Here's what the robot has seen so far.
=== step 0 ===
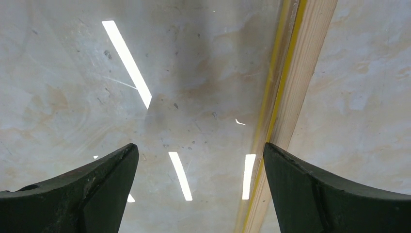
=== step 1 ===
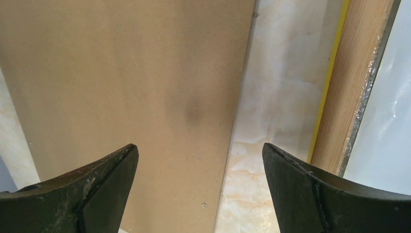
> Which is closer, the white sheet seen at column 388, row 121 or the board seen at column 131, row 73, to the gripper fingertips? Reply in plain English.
The board is nearest.
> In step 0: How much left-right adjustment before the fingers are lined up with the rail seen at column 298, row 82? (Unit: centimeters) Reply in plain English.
Around 6.4 cm right.
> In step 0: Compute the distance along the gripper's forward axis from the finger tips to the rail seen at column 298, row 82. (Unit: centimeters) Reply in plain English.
2.4 cm ahead.
